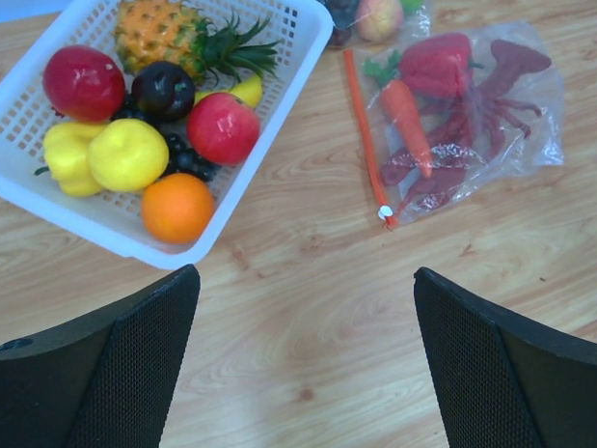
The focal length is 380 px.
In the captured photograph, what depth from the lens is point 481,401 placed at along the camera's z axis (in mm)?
90

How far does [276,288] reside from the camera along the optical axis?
0.439m

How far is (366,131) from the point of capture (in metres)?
0.497

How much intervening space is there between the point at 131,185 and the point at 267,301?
19.1cm

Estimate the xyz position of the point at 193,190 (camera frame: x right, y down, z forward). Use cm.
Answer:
(-10.8, -3.4, 38.9)

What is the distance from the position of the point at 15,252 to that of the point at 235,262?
0.249 meters

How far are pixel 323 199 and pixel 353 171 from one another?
5.7 centimetres

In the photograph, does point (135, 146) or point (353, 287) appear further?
point (353, 287)

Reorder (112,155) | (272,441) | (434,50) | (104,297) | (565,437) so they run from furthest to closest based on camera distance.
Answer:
(434,50)
(104,297)
(272,441)
(112,155)
(565,437)

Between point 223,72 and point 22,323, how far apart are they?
0.368 m

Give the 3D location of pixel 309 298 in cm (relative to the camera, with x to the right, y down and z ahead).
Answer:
(1.2, 8.7, 43.8)

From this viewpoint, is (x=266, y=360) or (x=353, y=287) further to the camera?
(x=353, y=287)

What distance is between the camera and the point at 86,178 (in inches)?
15.82

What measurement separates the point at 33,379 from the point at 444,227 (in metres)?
0.473

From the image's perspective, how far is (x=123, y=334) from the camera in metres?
0.089

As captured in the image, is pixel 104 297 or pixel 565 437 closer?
pixel 565 437

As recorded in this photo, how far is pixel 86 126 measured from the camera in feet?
1.340

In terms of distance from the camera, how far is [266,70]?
484 mm

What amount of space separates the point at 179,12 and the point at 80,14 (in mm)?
104

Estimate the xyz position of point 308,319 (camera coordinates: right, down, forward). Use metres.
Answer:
(0.011, 0.109, 0.431)

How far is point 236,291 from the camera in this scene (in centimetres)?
43.6

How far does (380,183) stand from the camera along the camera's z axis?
46.4cm

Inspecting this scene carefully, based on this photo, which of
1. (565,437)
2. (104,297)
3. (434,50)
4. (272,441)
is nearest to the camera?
(565,437)
